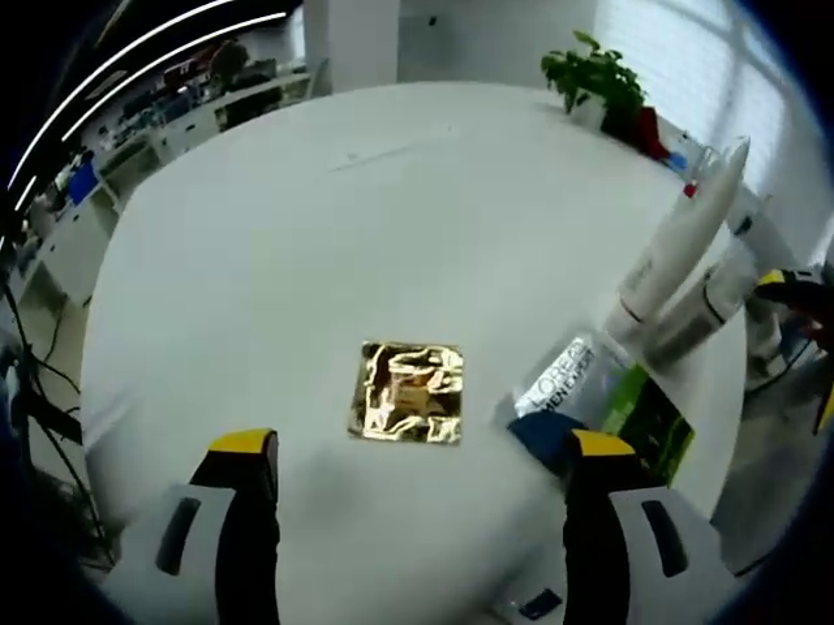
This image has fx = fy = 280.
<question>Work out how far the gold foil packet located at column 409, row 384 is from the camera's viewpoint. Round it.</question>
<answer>6 in</answer>
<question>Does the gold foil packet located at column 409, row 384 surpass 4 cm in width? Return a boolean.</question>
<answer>True</answer>
